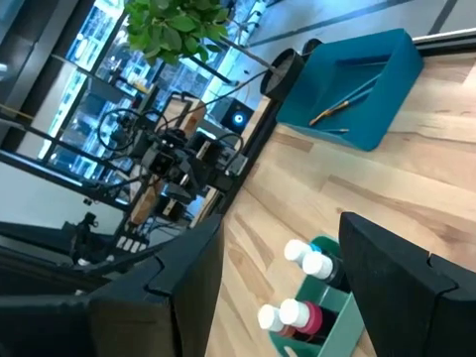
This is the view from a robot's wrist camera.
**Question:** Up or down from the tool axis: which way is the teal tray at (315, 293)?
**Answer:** Down

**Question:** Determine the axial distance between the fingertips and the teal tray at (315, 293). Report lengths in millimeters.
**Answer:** 266 millimeters

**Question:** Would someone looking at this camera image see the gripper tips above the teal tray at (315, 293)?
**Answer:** Yes

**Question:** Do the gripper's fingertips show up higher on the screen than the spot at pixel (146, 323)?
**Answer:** Yes

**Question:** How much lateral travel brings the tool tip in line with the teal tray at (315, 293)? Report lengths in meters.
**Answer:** Right: 0.069 meters

